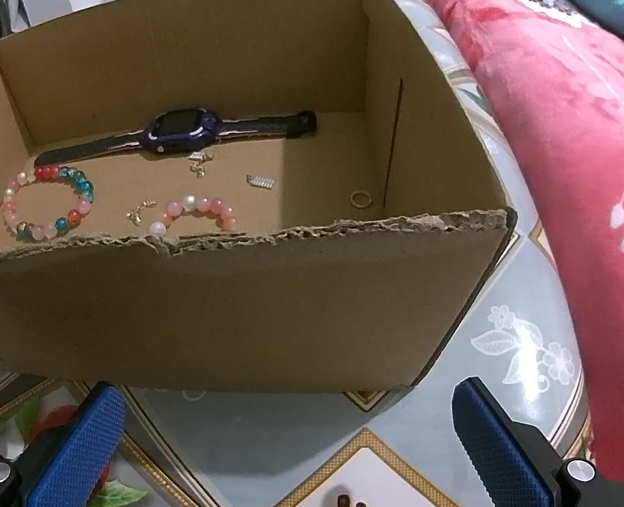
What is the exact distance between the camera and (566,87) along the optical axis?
28.7cm

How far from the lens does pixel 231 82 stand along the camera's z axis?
275mm

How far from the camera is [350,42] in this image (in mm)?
254

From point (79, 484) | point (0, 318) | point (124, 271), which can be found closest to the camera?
point (79, 484)

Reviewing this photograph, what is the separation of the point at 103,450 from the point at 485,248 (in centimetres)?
10.7

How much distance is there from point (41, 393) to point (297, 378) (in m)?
0.136

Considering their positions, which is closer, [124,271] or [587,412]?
[124,271]

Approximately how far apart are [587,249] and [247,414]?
0.216 meters

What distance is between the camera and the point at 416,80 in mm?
158

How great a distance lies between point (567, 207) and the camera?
9.20 inches

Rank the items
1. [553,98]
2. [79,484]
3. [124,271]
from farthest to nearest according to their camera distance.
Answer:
[553,98]
[124,271]
[79,484]

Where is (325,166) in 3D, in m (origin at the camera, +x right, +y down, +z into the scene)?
(0.009, -0.057, 0.262)

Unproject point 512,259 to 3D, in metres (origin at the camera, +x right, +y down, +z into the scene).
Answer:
(0.112, 0.002, 0.210)

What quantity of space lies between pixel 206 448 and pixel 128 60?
0.261 m

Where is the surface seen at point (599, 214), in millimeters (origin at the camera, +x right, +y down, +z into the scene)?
(184, -27, 214)

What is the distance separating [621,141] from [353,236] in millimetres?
285

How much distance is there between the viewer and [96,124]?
0.291m

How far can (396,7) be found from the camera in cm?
17.4

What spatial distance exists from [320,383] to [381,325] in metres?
0.056

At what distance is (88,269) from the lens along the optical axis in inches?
3.66

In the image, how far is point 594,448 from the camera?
0.159 metres

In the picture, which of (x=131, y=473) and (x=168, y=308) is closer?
(x=168, y=308)

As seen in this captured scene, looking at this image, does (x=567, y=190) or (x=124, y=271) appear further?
(x=567, y=190)
